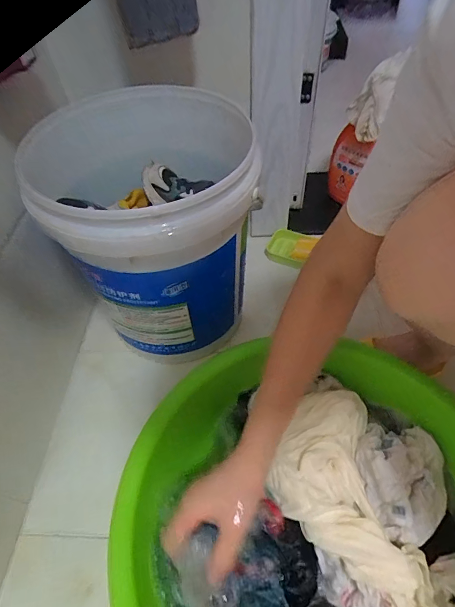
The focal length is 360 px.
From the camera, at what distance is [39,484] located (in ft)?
1.80

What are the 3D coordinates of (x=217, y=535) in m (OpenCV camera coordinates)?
(-0.010, 0.231, 0.356)

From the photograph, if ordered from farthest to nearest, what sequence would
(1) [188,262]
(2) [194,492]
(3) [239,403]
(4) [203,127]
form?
(4) [203,127] > (3) [239,403] > (1) [188,262] > (2) [194,492]

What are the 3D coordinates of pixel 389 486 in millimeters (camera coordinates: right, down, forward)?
(191, 216, 420)

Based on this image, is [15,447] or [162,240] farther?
[15,447]

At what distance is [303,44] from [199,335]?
0.49m

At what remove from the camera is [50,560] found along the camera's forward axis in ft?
1.60

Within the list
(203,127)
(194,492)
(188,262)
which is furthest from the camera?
(203,127)

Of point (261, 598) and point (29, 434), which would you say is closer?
point (261, 598)

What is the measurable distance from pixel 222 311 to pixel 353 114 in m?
0.49

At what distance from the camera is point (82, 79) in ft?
1.93

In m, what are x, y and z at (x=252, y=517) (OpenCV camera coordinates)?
(0.026, 0.218, 0.364)

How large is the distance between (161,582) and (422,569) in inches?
10.95

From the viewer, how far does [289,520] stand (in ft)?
1.35

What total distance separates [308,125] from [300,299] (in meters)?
0.50

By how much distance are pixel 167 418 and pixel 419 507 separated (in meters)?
0.31

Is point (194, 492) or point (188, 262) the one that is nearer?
point (194, 492)

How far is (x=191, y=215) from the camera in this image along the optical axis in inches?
15.40

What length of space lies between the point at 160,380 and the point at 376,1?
80.80 inches

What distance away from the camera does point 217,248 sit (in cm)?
46.6

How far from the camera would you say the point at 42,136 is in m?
0.51

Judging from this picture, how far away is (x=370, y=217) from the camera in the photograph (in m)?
0.30

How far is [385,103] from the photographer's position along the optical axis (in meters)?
0.69
